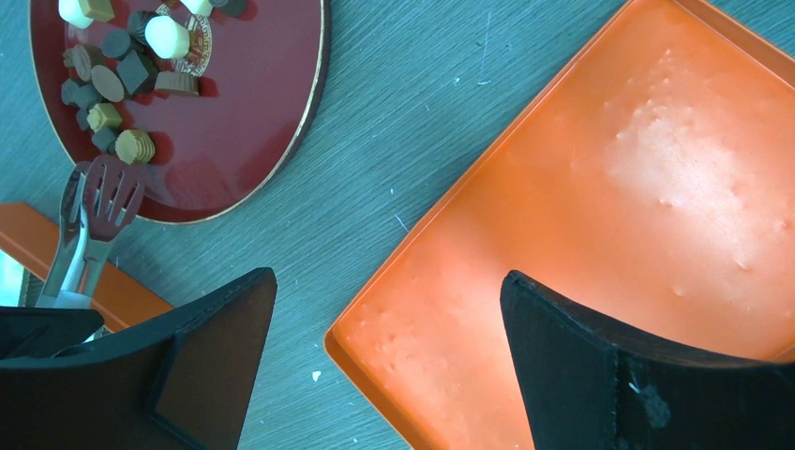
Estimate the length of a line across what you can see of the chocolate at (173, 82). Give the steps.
True size ≈ 3.1 cm
Endpoints: (156, 81), (197, 85)
Apparent size = √((197 − 156)² + (85 − 81)²) = 41 px
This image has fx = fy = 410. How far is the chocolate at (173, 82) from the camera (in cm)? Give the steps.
Depth = focal length × true size ÷ apparent size = 410 × 3.1 ÷ 41 = 31.0 cm
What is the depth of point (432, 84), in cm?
27.3
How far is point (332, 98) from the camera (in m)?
0.300
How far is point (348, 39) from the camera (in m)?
0.289
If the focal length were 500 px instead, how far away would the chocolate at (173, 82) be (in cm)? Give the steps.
Depth = focal length × true size ÷ apparent size = 500 × 3.1 ÷ 41 = 37.8 cm
